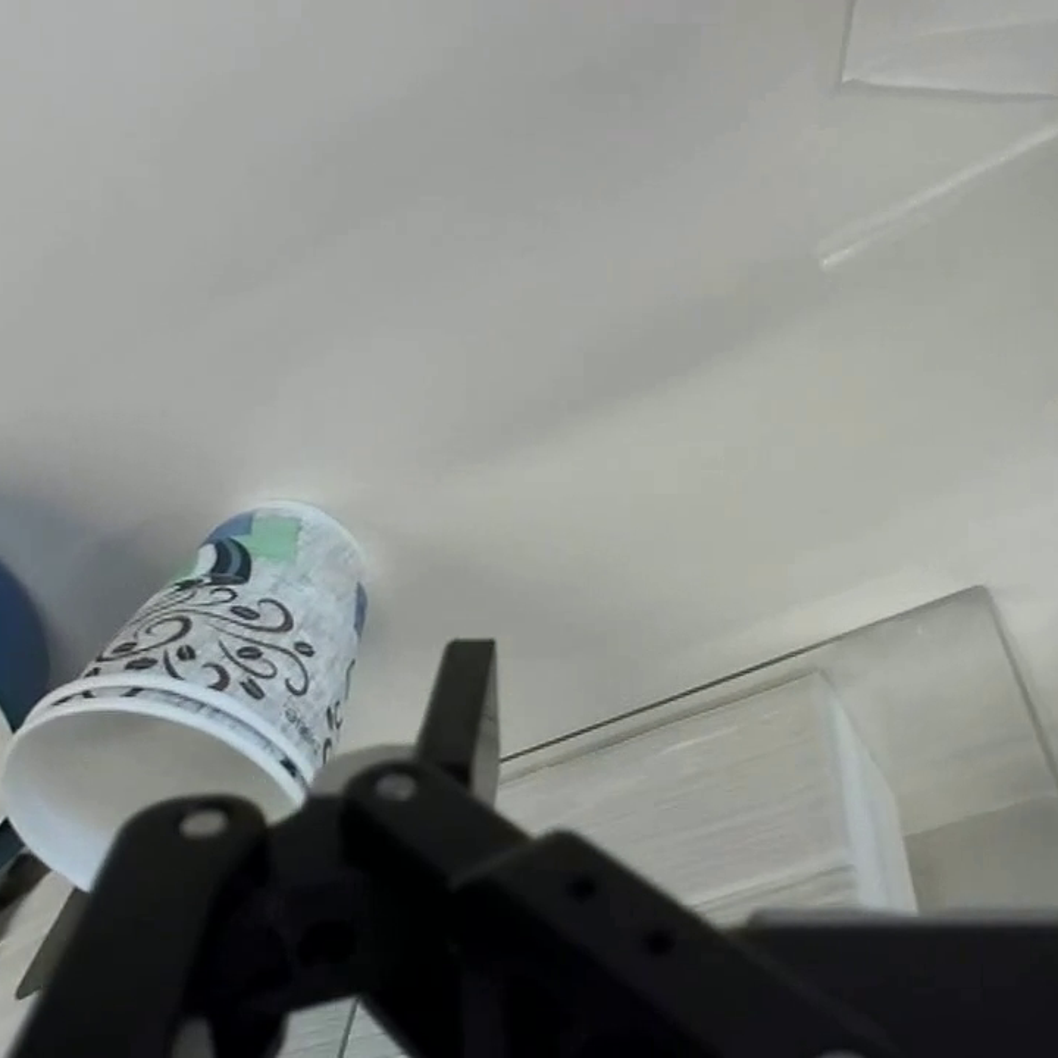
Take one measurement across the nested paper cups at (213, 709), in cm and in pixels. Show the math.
Physical span ≈ 13.5 cm
Edges: (52, 868), (364, 561)
Span in pixels = √((364 − 52)² + (868 − 561)²) = 438 px
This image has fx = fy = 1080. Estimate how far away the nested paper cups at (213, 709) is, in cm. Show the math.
Distance = focal length × physical span ÷ span in pixels = 1080 × 13.5 ÷ 438 = 33.3 cm
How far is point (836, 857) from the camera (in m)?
0.34
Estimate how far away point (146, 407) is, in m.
0.37
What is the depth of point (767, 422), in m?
0.35
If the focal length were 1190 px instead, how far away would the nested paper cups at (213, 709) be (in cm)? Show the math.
Distance = focal length × physical span ÷ span in pixels = 1190 × 13.5 ÷ 438 = 36.7 cm
